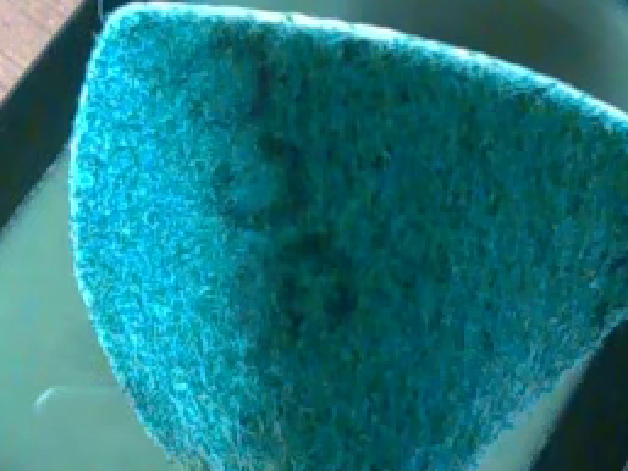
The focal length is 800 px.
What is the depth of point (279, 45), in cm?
6.6
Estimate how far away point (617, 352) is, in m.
0.24
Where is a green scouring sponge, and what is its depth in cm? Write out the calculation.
Pixel: (379, 220)
Opposite edges: (106, 30), (519, 414)
Size in the image = √((519 - 106)² + (414 - 30)²) = 564 px
Physical size ≈ 5.2 cm
Distance = focal length × physical size / size in the image = 800 × 5.2 / 564 = 7.4 cm
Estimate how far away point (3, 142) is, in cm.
21.0
